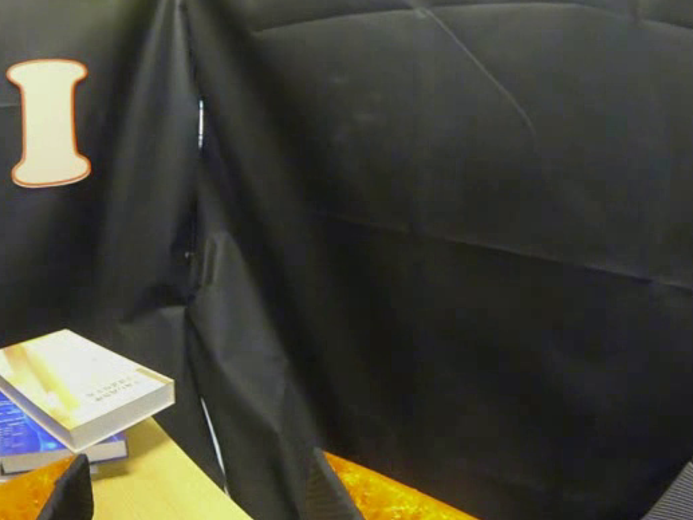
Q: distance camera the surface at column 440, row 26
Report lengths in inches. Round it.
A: 20 inches.
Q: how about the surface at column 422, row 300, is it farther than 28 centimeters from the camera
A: Yes.
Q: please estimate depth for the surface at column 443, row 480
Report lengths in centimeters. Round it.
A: 60 centimeters.
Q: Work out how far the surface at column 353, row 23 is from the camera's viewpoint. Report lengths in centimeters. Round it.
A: 57 centimeters.
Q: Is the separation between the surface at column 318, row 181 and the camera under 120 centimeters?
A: Yes.
